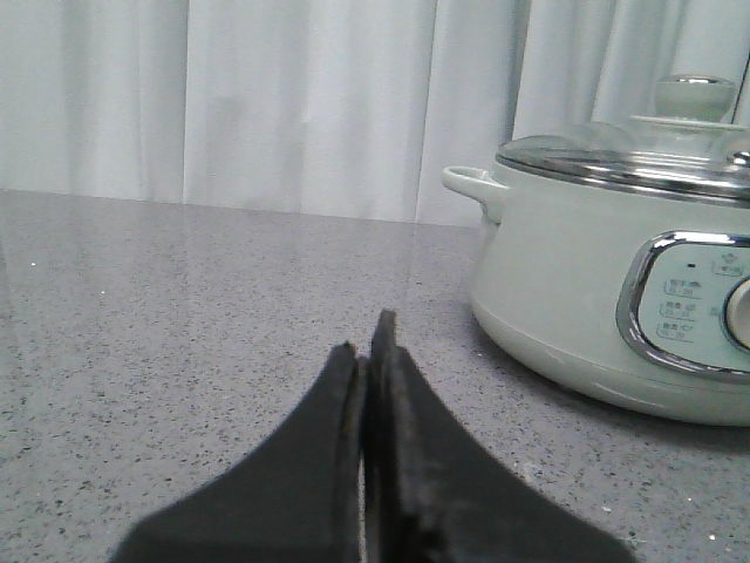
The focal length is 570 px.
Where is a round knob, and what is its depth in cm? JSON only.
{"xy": [688, 96], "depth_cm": 36.3}
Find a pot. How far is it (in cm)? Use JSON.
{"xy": [611, 282], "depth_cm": 30.7}
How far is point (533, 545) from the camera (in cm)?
5.6
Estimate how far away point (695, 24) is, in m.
0.72
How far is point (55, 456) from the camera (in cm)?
26.1
